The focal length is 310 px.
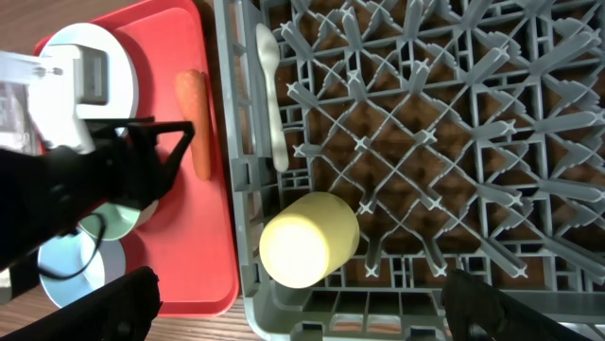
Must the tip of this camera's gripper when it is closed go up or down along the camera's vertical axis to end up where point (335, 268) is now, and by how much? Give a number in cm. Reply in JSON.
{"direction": "down", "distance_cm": 4.4}

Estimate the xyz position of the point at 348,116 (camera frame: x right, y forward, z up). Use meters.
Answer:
(0.053, 0.331, 0.057)

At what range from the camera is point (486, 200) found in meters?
0.289

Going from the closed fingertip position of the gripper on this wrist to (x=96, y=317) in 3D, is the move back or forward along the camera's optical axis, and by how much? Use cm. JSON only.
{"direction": "back", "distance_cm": 2.8}

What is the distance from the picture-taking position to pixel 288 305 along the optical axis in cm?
30.8

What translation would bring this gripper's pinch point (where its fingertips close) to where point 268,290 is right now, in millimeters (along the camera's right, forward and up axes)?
(-30, 206, -83)

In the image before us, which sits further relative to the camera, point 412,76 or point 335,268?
point 412,76

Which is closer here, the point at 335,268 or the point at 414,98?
the point at 335,268

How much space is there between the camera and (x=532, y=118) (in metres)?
0.274

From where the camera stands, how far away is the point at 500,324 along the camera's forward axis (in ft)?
0.225

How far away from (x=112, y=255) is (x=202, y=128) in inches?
8.51

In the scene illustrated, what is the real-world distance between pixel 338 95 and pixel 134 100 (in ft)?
0.880

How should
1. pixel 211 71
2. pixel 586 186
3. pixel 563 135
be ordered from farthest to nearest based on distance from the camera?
pixel 211 71
pixel 563 135
pixel 586 186

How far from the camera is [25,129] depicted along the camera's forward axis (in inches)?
17.94

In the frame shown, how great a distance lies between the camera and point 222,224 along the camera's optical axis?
0.383 m

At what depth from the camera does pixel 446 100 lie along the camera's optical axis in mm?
302

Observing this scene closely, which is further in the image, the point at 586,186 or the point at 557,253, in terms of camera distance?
the point at 557,253

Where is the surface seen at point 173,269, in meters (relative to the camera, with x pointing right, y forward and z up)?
(-0.168, 0.409, -0.133)

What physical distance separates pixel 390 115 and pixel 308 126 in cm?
8.8

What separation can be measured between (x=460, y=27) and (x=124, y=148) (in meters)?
0.318

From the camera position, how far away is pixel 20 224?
19.7 centimetres

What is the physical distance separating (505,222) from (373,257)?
132mm

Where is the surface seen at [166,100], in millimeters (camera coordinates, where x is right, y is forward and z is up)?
(-173, 400, 90)

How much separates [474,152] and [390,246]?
0.411ft

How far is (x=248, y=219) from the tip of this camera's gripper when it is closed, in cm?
18.7

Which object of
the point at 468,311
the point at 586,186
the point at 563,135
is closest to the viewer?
the point at 468,311

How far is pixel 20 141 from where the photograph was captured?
0.450 m
